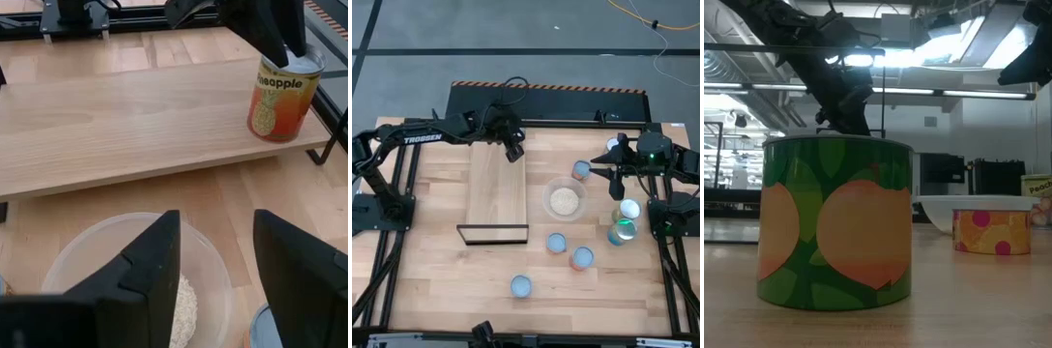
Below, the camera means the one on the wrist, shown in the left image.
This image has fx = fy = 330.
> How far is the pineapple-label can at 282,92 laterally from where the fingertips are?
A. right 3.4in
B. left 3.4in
A
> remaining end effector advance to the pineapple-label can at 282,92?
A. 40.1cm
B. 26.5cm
B
